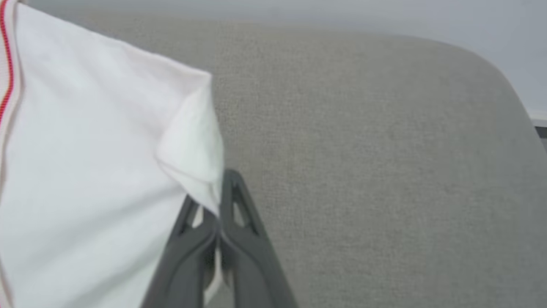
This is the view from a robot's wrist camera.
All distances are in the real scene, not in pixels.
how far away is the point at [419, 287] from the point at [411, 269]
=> 0.013 m.
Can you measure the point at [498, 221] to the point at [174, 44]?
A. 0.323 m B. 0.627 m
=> A
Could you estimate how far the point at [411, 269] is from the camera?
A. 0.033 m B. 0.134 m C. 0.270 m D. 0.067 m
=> C
